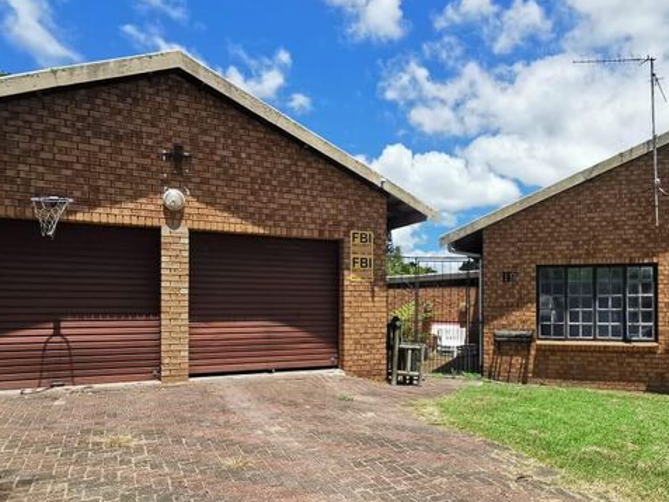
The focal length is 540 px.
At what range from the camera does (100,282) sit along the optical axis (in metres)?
9.37

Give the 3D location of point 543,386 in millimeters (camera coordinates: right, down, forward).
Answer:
(4578, 2963, 10965)

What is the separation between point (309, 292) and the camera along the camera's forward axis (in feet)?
34.6

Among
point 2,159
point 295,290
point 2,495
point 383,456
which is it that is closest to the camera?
point 2,495

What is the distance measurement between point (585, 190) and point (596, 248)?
134 centimetres

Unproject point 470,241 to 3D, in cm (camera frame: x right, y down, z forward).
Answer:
(339, -20, 1294)

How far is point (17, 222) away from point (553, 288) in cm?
1003

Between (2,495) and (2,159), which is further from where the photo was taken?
(2,159)

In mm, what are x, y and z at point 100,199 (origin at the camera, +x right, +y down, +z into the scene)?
(-3594, -744, 9187)

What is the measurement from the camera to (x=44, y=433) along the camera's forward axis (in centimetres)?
626

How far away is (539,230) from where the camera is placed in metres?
11.6

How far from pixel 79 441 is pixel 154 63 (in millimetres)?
6274

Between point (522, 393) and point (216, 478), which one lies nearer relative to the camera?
point (216, 478)

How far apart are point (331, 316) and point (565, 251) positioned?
5.34 metres

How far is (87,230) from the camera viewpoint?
9329 mm

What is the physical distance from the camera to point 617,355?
10584mm

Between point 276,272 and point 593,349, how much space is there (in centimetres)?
686

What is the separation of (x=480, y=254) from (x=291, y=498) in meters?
10.1

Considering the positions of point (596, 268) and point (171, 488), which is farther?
point (596, 268)

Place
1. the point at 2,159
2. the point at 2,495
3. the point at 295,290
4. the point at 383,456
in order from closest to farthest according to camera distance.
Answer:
1. the point at 2,495
2. the point at 383,456
3. the point at 2,159
4. the point at 295,290

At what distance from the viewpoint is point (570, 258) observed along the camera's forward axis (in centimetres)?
1123

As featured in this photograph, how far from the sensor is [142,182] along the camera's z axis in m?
9.45

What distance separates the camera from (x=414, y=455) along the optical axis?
5.42 meters
